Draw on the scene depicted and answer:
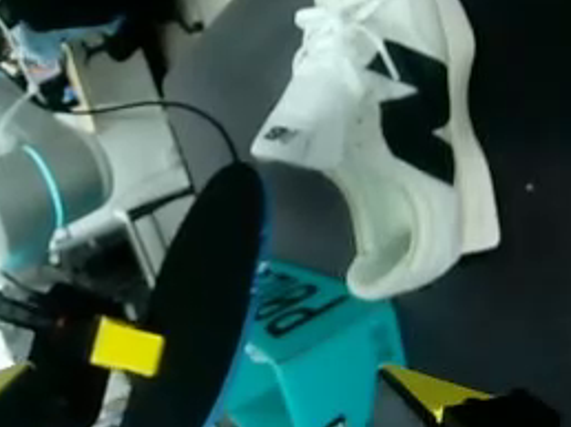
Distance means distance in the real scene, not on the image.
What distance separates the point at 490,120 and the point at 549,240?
9.8cm

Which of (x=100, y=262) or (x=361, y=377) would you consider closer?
(x=361, y=377)

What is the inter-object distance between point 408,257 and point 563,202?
12.1cm

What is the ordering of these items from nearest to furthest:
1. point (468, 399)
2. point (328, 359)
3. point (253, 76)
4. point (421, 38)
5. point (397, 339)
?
point (468, 399) → point (421, 38) → point (328, 359) → point (397, 339) → point (253, 76)

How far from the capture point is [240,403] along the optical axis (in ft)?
2.85

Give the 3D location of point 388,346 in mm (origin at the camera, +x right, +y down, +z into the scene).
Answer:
(122, 152, 519)

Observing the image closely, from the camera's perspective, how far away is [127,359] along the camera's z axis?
0.23 meters

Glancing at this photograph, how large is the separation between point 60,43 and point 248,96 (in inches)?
73.40

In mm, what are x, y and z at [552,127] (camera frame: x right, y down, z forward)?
(181, -55, 274)

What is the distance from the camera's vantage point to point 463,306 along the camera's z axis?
418 millimetres

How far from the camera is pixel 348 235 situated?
0.56m

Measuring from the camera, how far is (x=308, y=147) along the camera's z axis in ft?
0.97

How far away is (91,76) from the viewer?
2.92 meters

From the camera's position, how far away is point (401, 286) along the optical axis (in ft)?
1.10

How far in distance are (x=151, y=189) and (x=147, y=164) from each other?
0.589 feet

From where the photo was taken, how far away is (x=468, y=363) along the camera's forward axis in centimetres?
43.6

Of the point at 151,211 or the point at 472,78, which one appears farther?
the point at 151,211

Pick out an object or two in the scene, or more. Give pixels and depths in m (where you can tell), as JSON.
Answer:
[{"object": "teal shoebox", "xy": [322, 412], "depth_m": 0.479}, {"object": "shoe", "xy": [383, 122], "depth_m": 0.299}, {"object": "insole", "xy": [173, 366]}]
